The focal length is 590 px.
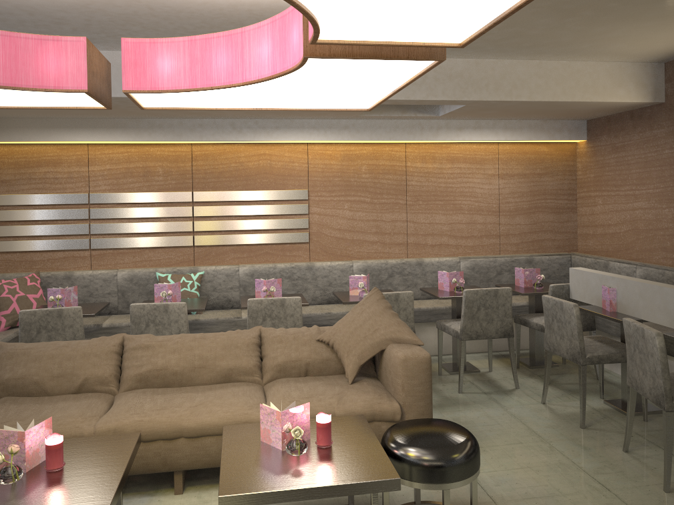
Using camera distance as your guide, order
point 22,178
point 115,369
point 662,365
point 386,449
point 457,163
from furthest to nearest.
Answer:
point 457,163, point 22,178, point 115,369, point 662,365, point 386,449

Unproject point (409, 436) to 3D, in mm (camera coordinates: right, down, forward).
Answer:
(302, 768, 2537)

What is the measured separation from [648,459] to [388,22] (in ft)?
9.55

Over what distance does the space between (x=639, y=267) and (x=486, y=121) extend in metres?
1.90

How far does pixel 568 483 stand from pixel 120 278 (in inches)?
152

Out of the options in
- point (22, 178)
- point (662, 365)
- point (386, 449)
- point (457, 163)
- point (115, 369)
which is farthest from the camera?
point (457, 163)

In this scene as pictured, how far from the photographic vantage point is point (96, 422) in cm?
294

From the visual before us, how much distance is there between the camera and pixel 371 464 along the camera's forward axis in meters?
2.35

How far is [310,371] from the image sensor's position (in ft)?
11.5

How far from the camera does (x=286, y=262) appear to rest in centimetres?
562

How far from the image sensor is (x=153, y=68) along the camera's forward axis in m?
2.39

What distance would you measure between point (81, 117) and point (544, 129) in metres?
4.30

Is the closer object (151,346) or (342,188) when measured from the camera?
(151,346)

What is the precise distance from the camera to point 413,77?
2220mm

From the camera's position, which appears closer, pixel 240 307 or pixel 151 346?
pixel 151 346

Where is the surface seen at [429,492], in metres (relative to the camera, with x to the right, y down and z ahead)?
(0.45, 1.17, 2.97)

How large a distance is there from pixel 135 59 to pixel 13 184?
135 inches

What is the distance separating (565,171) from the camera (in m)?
6.02

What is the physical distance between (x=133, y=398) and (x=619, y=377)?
3.63m

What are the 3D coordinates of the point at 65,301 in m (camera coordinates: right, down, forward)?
(-2.02, 0.36, 4.45)

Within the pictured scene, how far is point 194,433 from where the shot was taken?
2.94 m

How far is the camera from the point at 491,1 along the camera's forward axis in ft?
4.48

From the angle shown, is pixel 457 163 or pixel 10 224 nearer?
pixel 10 224
